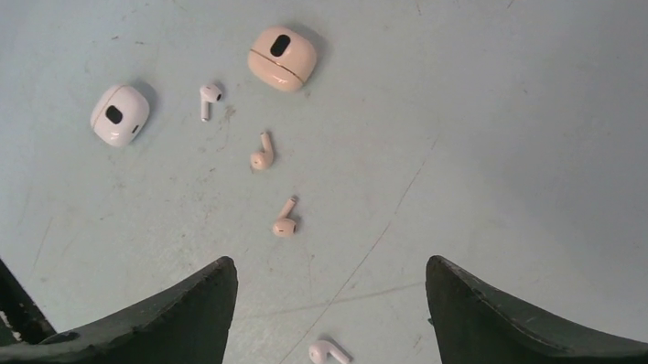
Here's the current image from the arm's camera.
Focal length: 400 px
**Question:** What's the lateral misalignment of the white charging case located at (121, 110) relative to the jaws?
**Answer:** 18.2 cm to the left

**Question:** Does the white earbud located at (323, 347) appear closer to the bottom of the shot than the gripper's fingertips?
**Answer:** yes

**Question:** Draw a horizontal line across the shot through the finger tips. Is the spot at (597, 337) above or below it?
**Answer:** below

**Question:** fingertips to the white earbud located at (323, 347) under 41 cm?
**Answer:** yes

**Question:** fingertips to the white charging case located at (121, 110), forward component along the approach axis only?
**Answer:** 20.7 cm

